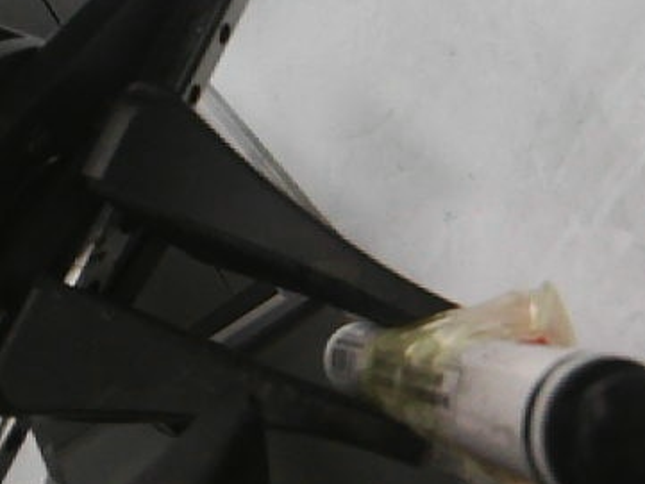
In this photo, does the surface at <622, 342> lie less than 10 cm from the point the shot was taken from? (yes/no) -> no
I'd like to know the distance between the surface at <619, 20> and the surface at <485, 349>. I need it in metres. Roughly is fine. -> ~0.18 m
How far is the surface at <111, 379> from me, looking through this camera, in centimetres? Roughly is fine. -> ~16 cm
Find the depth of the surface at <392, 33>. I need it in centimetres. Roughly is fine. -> ~32 cm
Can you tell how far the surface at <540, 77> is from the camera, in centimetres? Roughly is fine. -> ~27 cm
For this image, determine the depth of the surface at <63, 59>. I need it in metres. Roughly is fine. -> ~0.16 m
